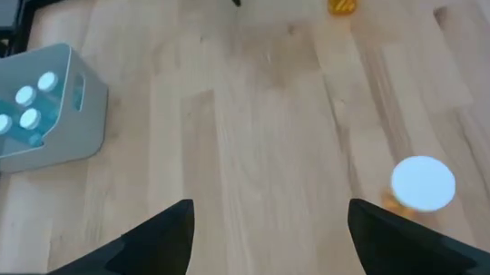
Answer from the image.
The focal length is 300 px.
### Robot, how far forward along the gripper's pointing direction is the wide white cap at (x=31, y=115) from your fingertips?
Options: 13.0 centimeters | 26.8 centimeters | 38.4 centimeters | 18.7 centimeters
26.8 centimeters

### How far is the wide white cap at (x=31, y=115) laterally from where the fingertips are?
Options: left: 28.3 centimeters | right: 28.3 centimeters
left: 28.3 centimeters

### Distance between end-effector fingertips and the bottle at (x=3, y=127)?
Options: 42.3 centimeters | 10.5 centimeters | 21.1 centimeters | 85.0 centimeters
42.3 centimeters

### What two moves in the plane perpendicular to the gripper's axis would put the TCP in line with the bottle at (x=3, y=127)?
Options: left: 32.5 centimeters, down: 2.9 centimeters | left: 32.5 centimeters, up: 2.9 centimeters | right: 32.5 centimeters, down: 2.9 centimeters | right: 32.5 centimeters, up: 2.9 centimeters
left: 32.5 centimeters, down: 2.9 centimeters

